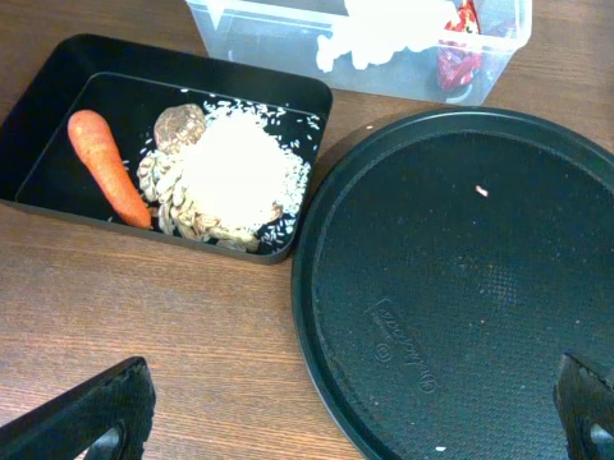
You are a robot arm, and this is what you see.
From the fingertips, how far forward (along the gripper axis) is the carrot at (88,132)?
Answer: 28.4 centimetres
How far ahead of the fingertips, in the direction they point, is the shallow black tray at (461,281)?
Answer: 23.8 centimetres
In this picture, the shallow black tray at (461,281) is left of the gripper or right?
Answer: right
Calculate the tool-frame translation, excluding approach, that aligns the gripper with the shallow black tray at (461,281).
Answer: 9.0 centimetres right and 12.7 centimetres down
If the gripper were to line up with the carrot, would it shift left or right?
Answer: left
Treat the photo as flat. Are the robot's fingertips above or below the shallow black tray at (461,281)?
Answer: below
